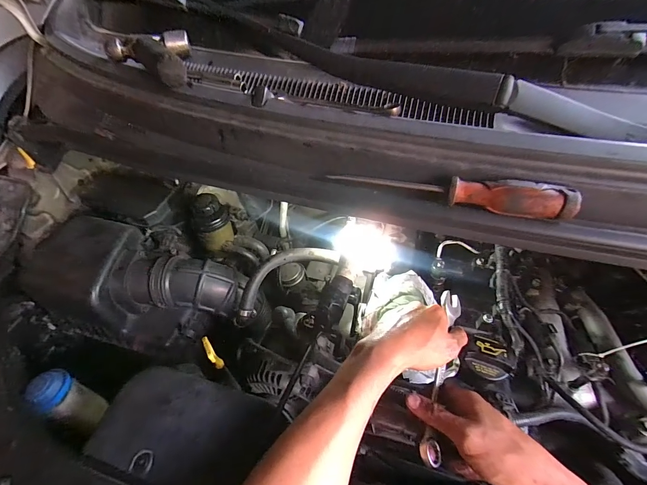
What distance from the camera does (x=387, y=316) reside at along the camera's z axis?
402mm

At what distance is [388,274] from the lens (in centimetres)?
53.6

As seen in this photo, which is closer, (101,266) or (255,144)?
(255,144)

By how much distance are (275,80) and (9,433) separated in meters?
0.535

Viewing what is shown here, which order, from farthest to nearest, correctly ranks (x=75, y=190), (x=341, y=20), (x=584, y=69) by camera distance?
(x=75, y=190) → (x=341, y=20) → (x=584, y=69)

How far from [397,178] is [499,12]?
0.819 ft

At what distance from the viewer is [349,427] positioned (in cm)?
29.5

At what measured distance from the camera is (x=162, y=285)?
21.10 inches

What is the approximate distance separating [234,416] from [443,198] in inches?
12.75

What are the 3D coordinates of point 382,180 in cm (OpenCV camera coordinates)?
(6.1, -6.5, 32.6)

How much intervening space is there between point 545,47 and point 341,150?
26.3 centimetres

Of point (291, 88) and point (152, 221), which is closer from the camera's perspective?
point (291, 88)

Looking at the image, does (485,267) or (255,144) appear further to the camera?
(485,267)

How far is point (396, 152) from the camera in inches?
12.42

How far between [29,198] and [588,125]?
88.0cm

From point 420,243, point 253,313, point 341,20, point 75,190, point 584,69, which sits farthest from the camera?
point 75,190

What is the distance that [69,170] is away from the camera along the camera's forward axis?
689 millimetres

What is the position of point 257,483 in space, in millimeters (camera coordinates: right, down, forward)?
(-56, 202, 262)

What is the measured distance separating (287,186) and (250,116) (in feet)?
0.300

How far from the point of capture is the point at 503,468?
27.2 centimetres

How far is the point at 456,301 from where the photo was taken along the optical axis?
427 mm

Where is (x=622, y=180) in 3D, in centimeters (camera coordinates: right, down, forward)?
(25.7, -5.3, 27.0)

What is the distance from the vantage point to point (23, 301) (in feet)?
1.924
